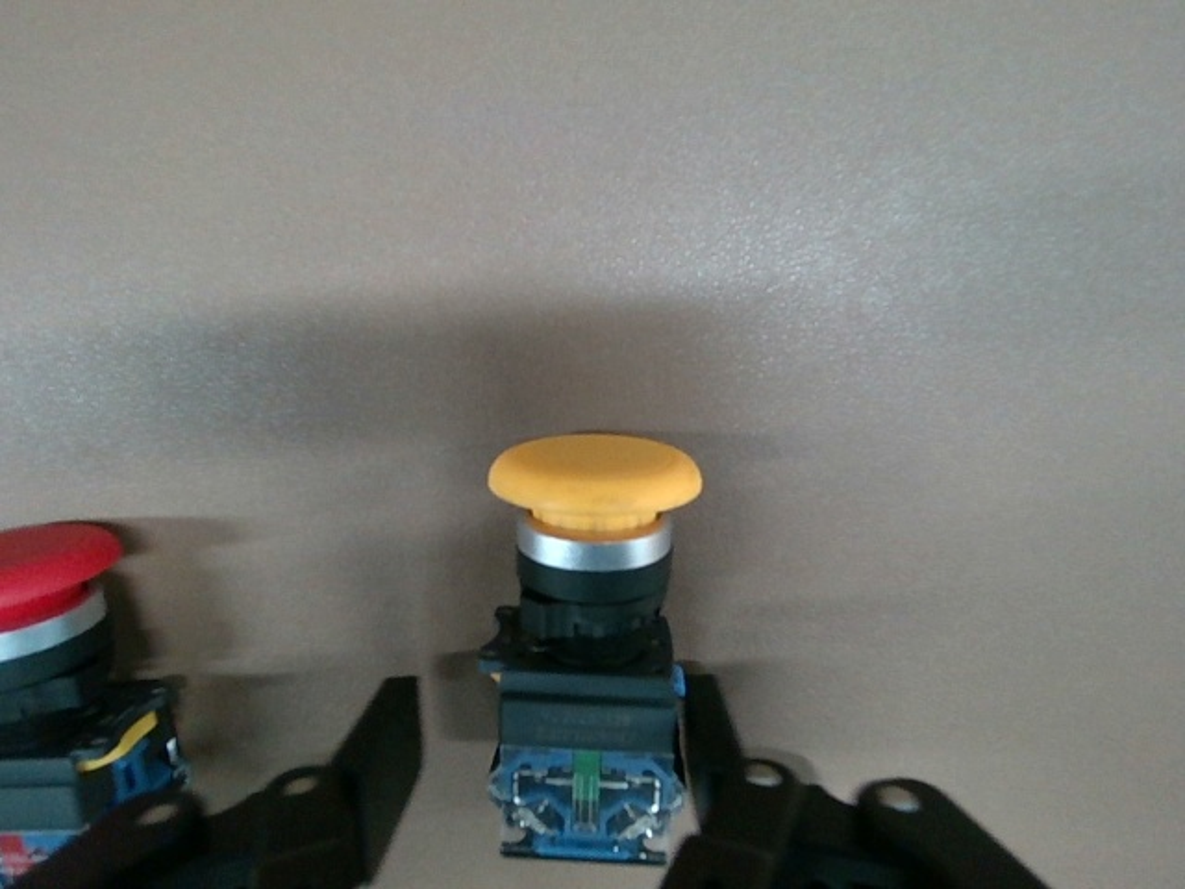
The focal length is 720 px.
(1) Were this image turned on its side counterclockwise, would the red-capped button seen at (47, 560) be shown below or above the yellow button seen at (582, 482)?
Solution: below
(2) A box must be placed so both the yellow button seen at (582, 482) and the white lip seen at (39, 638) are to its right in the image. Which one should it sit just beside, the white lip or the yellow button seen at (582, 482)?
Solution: the white lip
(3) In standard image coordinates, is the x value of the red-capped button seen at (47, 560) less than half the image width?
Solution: yes
